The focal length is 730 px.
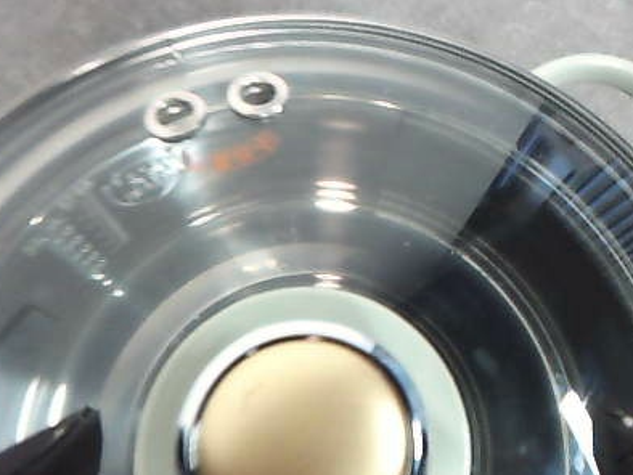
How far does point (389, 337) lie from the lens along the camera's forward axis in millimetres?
162

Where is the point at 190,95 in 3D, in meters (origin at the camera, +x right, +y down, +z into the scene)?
(-0.036, -0.041, 0.216)

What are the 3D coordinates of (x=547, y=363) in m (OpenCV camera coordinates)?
(0.077, 0.042, 0.240)

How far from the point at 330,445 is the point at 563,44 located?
29.7 cm

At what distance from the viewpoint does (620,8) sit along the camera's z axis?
0.38 m

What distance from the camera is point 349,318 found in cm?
16.3

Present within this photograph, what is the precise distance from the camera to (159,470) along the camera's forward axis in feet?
0.50

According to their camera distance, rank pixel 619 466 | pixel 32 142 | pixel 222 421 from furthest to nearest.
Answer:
pixel 32 142, pixel 222 421, pixel 619 466

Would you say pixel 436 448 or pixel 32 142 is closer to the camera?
pixel 436 448

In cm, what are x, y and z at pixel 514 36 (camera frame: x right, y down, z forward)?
(10.2, -10.3, 37.8)

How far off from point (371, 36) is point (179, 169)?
0.07m

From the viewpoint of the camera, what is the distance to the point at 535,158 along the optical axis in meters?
0.22

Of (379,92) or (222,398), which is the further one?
(379,92)

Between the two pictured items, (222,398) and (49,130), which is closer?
(222,398)

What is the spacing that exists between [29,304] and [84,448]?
109mm

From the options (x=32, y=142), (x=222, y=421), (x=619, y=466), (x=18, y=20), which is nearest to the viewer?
(x=619, y=466)

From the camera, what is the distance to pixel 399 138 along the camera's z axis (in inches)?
9.04

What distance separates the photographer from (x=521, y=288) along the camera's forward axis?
9.51 inches

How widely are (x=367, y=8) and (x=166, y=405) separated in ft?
0.92

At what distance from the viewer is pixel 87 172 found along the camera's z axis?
216mm

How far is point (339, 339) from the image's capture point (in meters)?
0.16

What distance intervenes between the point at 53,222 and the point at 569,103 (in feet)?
0.50

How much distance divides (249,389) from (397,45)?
115 millimetres
